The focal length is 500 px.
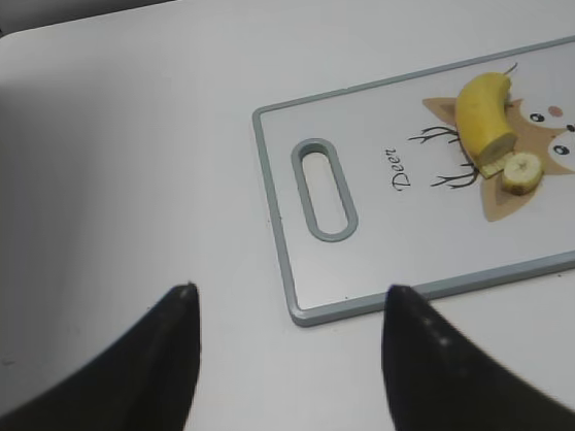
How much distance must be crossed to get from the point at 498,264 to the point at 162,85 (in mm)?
361

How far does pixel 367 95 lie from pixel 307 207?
135mm

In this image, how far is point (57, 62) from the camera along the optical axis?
55.9 centimetres

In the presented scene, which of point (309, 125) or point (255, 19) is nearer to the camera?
point (309, 125)

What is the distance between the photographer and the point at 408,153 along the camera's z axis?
16.43 inches

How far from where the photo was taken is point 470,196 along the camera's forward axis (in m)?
0.39

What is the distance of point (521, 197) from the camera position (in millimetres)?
381

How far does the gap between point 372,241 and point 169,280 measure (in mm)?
154

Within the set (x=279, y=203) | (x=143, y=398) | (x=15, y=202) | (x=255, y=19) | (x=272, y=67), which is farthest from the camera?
(x=255, y=19)

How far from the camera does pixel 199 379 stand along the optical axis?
13.21 inches

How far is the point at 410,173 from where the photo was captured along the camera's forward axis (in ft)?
1.33

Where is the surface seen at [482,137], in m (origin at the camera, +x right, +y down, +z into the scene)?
(0.148, -0.059, 0.385)

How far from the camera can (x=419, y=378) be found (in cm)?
9.5

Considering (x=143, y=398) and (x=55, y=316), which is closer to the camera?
(x=143, y=398)

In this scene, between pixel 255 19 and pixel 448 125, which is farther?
pixel 255 19

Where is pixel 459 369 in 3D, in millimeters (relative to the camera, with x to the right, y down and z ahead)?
(27, 25, 83)

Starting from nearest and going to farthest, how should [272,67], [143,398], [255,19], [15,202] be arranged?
[143,398]
[15,202]
[272,67]
[255,19]

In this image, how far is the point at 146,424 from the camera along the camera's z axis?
8.3 centimetres

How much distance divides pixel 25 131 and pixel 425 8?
432 mm

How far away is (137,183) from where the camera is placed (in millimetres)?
441

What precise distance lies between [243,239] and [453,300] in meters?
0.16

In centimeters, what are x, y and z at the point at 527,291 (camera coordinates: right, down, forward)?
(16.0, 5.0, 34.6)

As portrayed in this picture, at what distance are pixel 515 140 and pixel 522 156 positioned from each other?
14 mm
